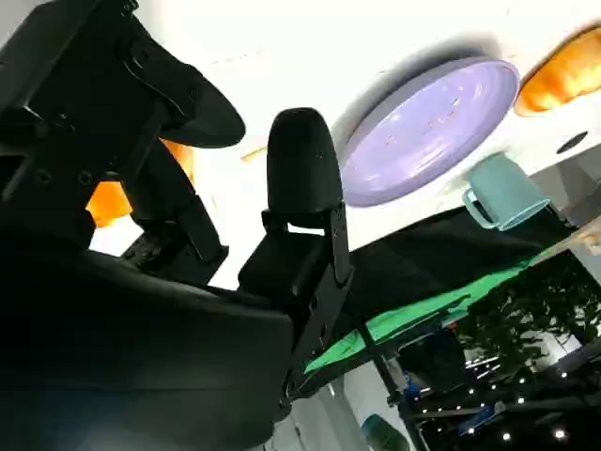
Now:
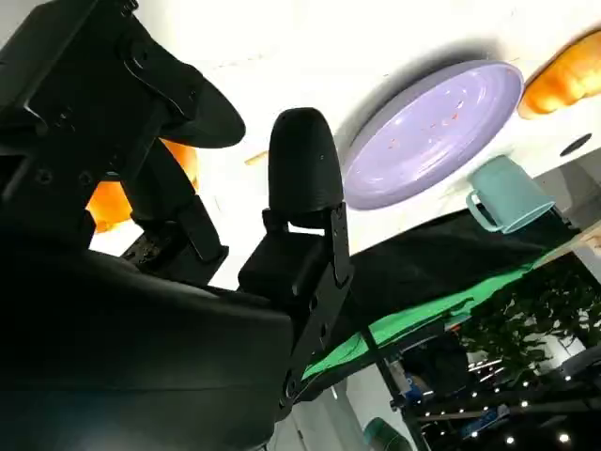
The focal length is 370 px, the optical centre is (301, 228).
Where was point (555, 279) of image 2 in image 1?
[552, 277]
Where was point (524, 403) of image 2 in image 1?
[520, 400]
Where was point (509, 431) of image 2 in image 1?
[505, 428]
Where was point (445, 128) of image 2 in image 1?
[442, 125]
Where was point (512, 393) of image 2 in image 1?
[508, 390]
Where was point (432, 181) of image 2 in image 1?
[429, 178]
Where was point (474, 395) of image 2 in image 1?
[471, 392]
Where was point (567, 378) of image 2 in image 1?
[563, 375]
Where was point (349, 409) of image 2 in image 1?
[347, 406]
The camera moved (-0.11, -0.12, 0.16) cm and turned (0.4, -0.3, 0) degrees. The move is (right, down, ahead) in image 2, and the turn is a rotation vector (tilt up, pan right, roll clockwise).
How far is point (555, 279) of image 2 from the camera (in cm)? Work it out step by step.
In image 1: (552, 277)
Lens distortion: small
Corrected for the turn = (552, 277) rotated by (-0.4, 0.3, 0) degrees = (555, 280)
Disparity in y = 280 - 279 = 1 px, too small to triangulate
Depth by eye ~ 373.0 cm
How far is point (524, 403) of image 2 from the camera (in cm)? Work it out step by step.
In image 1: (520, 400)
Lens distortion: small
Corrected for the turn = (520, 400) rotated by (-0.4, 0.3, 0) degrees = (523, 404)
Disparity in x = 523 - 524 = -1 px, too small to triangulate
Depth by eye ~ 526.9 cm
